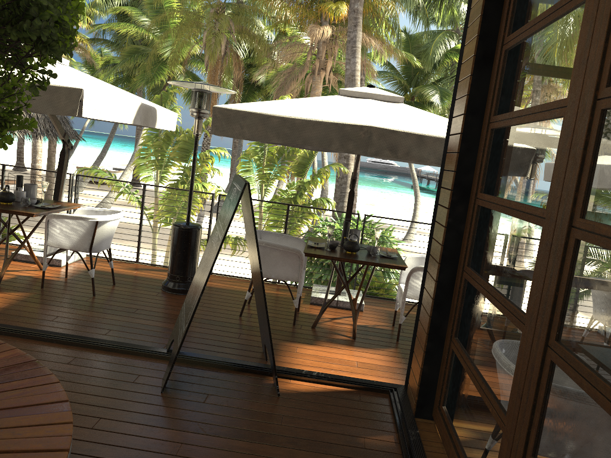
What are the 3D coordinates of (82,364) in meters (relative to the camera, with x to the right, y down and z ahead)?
(-1.52, 0.99, 3.60)

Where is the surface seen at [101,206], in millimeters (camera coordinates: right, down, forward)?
(-8624, -519, 22391)

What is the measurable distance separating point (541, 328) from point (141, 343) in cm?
305

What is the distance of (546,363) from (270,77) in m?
29.6

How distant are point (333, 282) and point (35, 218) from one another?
13.4 m

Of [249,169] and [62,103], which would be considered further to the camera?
[249,169]

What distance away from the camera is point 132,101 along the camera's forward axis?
494 cm

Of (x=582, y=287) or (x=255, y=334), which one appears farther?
(x=255, y=334)

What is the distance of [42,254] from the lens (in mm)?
5957

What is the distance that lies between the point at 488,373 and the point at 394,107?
2.64m

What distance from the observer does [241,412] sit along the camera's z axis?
3.24 metres

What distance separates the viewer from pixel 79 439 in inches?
108

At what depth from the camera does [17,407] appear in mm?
2013

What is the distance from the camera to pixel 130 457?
2656 millimetres

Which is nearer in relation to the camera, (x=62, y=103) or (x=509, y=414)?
(x=509, y=414)

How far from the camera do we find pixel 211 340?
171 inches

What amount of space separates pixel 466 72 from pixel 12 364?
2957mm

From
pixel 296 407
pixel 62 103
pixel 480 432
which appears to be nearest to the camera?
pixel 480 432

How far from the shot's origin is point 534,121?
244 cm

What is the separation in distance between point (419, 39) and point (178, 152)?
25.8 metres

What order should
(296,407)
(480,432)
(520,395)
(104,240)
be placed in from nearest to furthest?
(520,395), (480,432), (296,407), (104,240)

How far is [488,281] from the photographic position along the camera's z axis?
109 inches

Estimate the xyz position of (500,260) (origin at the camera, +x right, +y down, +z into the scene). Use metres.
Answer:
(0.97, 0.21, 2.64)
